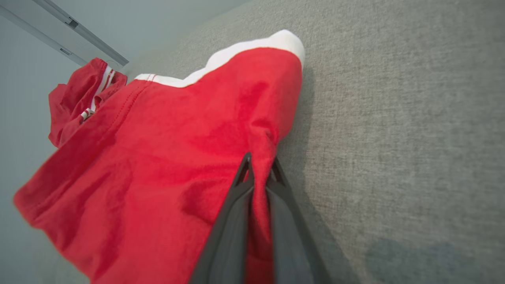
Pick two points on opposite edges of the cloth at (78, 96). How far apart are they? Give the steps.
True size ≈ 13.5 cm
Edge pixels: (51, 123), (110, 67)
Size in the image = √((110 - 51)² + (123 - 67)²) = 81 px
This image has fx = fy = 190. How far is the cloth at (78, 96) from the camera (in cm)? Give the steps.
Distance from the camera = focal length · true size / size in the image = 190 · 13.5 / 81 = 31.7 cm
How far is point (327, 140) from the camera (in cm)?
10.8
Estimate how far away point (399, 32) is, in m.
0.113
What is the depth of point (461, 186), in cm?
7.3
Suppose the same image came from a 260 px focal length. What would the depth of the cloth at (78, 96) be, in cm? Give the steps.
Distance from the camera = focal length · true size / size in the image = 260 · 13.5 / 81 = 43.3 cm
